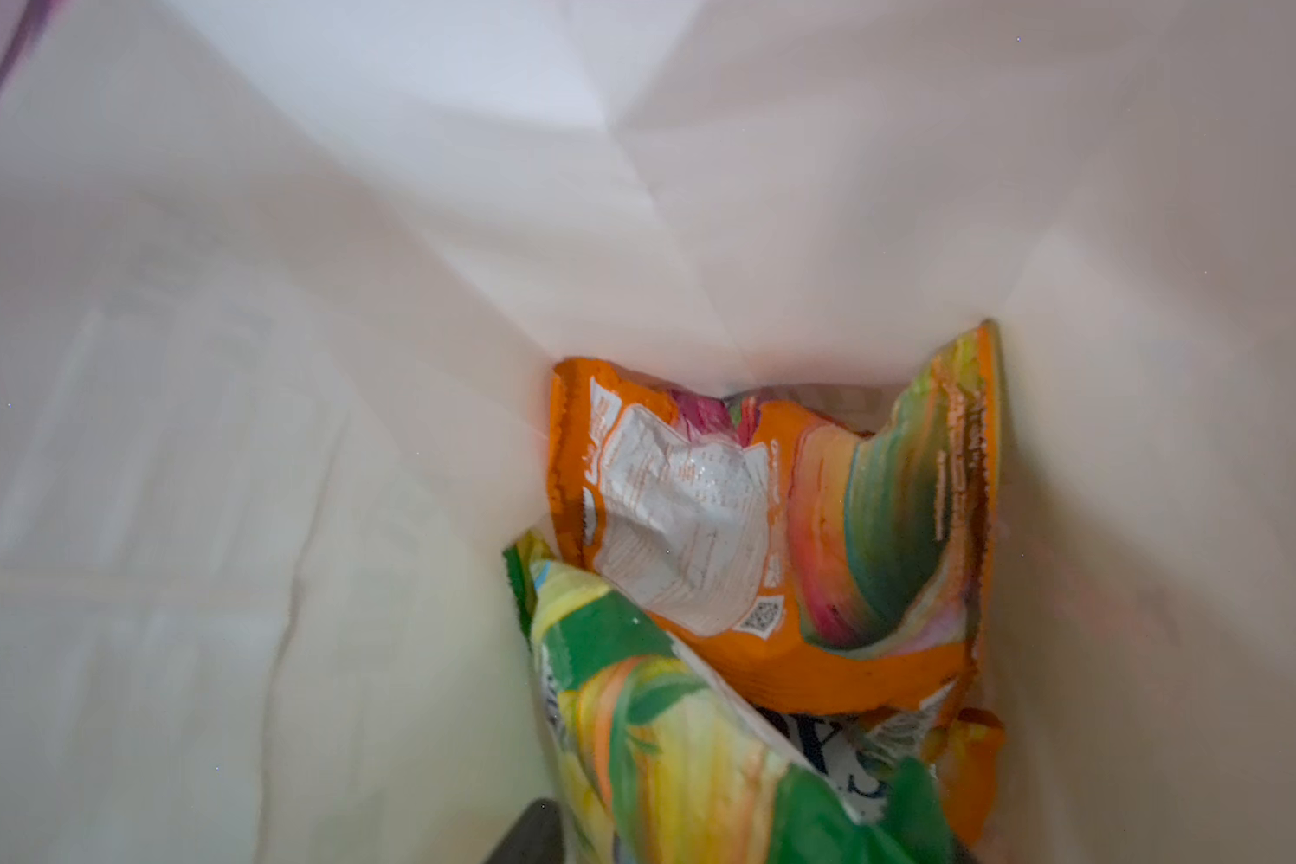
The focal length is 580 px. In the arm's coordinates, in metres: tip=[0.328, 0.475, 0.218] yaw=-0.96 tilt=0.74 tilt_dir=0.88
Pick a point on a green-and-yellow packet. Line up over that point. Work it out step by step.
Green-and-yellow packet: pixel (708, 789)
Spot straight below the gripper: (709, 829)
Error right in the image ≈ 0.003 m
Error up in the image ≈ 0.008 m
Image right, in the arm's axes = (cos(yaw), sin(yaw)) = (cos(-0.96), sin(-0.96)) = (0.574, -0.819)
Image up, in the arm's axes = (-sin(yaw), cos(yaw)) = (0.819, 0.574)
Move = error right * image right + error up * image up = 0.003 * (0.574, -0.819) + 0.008 * (0.819, 0.574) = (0.008, 0.002) m
Goal = tip + move = (0.328, 0.475) + (0.008, 0.002) = (0.336, 0.477) m
Distance to move = sqrt(0.008^2 + 0.002^2) = 0.008 m
Already lined up (within 0.02 m)? 0.008 < 0.02, so yes
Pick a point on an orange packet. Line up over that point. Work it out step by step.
Orange packet: pixel (772, 539)
Spot straight below the gripper: (709, 829)
Error right in the image ≈ 0.004 m
Error up in the image ≈ 0.053 m
Image right, in the arm's axes = (cos(yaw), sin(yaw)) = (cos(-0.96), sin(-0.96)) = (0.574, -0.819)
Image up, in the arm's axes = (-sin(yaw), cos(yaw)) = (0.819, 0.574)
Move = error right * image right + error up * image up = 0.004 * (0.574, -0.819) + 0.053 * (0.819, 0.574) = (0.046, 0.027) m
Goal = tip + move = (0.328, 0.475) + (0.046, 0.027) = (0.374, 0.502) m
Distance to move = sqrt(0.046^2 + 0.027^2) = 0.053 m
Already lined up (within 0.02 m)? 0.053 >= 0.02, so no
